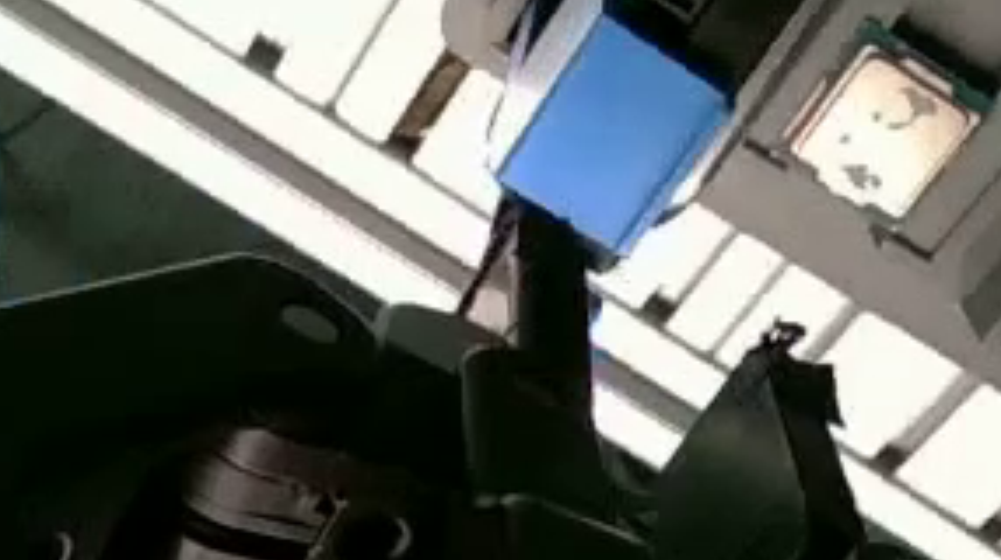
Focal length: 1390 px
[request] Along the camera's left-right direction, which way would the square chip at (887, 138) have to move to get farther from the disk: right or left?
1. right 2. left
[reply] 1.
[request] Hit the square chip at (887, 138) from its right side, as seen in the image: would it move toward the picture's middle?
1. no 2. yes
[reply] 2.
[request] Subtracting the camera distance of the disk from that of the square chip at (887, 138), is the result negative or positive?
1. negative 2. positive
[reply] 2.
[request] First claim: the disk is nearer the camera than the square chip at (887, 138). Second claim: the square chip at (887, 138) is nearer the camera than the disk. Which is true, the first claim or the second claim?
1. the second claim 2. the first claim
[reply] 2.
